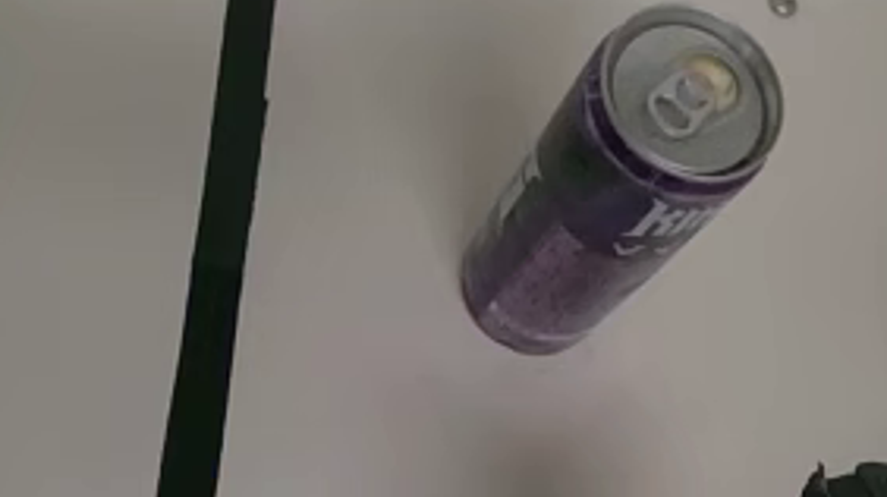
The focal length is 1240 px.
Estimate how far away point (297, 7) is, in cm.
48.6
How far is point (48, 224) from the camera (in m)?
0.440
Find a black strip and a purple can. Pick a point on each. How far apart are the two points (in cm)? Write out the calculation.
Black strip: pixel (187, 492), depth ~ 42.9 cm
Purple can: pixel (668, 121), depth ~ 33.7 cm
Offset in the image plane ~ 18.5 cm
Depth offset = 42.9 - 33.7 = 9.2 cm
Total distance = sqrt(offset in the image plane**2 + depth offset**2) = sqrt(18.5**2 + 9.2**2) = 20.7 cm
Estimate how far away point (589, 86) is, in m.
0.338
